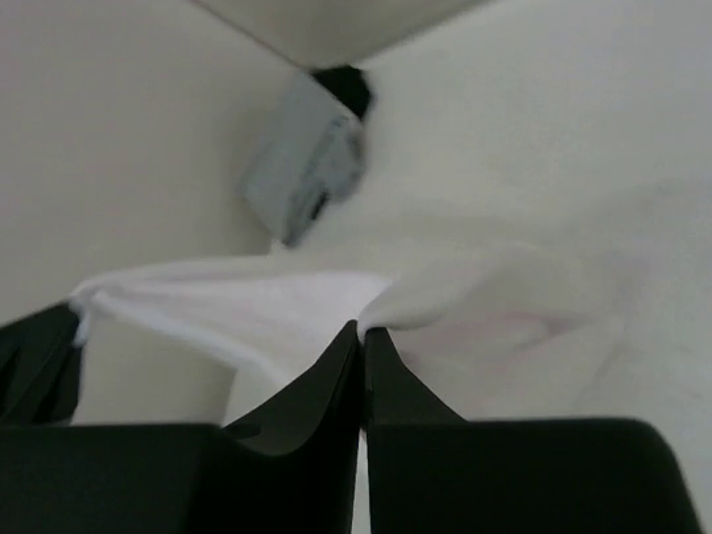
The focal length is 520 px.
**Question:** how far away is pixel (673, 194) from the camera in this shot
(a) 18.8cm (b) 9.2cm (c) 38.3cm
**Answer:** (c)

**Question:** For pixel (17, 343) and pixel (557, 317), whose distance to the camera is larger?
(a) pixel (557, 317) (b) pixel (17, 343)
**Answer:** (a)

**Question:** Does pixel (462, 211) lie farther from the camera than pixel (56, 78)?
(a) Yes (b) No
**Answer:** (b)

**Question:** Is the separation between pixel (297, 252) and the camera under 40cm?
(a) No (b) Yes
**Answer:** (a)

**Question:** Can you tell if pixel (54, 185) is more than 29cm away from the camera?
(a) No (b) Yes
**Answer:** (b)

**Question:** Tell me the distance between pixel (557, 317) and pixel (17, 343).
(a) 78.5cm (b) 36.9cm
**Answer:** (b)

